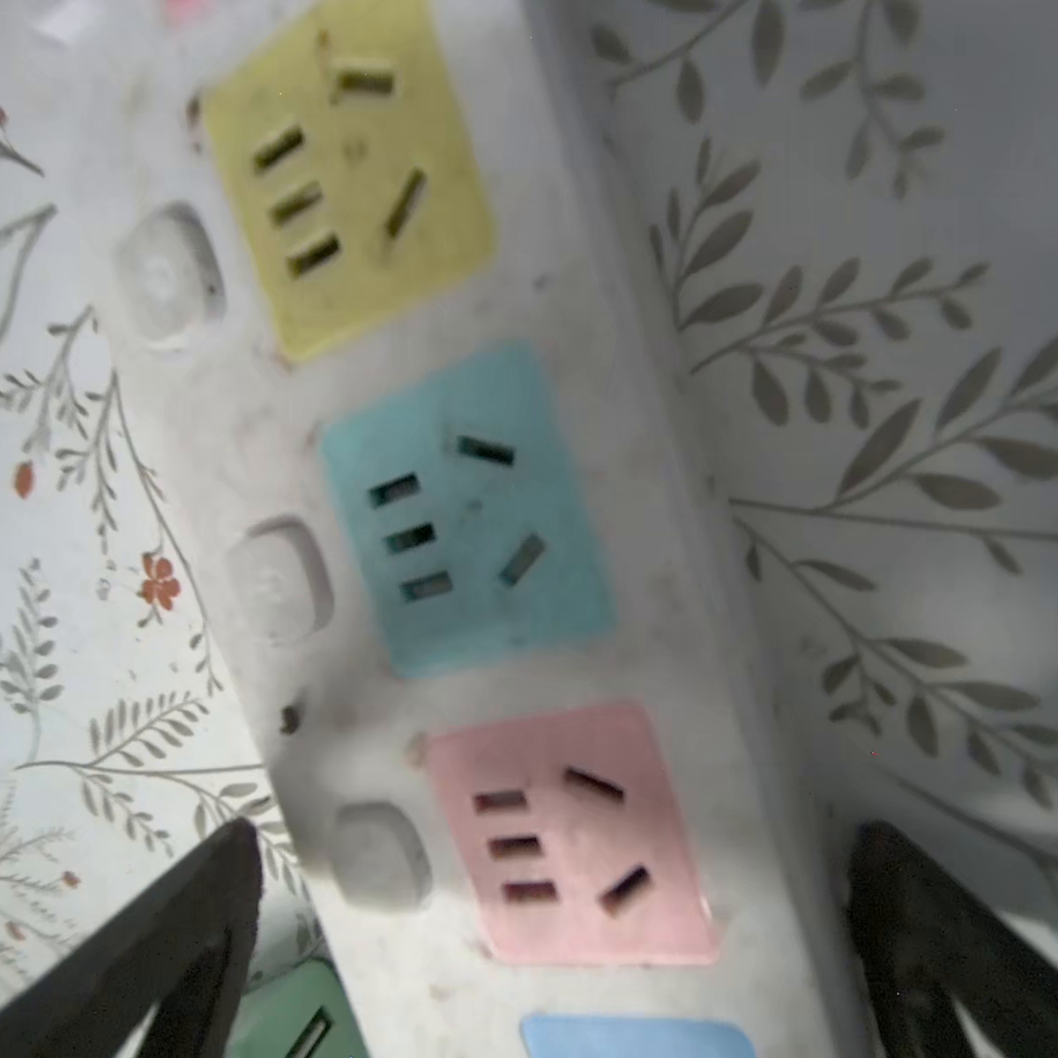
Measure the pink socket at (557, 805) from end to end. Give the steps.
Physical size ~ 3.3 cm
Edge pixels: (529, 714), (607, 965)
Apparent size = sqrt((607 - 529)**2 + (965 - 714)**2) = 263 px
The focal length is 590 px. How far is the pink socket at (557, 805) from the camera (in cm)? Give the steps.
Depth = focal length * physical size / apparent size = 590 * 3.3 / 263 = 7.4 cm
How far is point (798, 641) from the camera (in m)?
0.09
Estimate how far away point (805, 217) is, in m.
0.08
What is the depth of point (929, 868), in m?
0.08
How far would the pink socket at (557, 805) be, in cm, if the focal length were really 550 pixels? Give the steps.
Depth = focal length * physical size / apparent size = 550 * 3.3 / 263 = 6.9 cm
